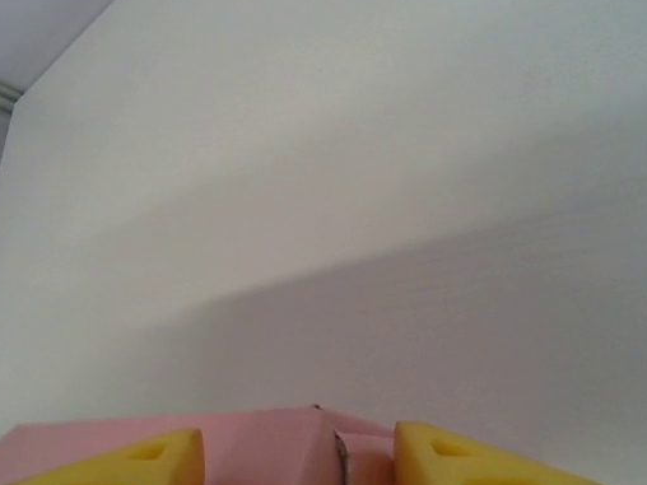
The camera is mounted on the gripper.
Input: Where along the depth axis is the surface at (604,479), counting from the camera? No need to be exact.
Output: 14 centimetres
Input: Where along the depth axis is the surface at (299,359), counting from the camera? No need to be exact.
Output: 22 centimetres
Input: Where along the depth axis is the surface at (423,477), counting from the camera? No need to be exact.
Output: 7 centimetres
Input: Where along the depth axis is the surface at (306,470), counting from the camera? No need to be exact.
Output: 8 centimetres
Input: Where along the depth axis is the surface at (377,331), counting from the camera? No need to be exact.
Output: 20 centimetres
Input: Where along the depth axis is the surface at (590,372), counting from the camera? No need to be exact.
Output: 15 centimetres
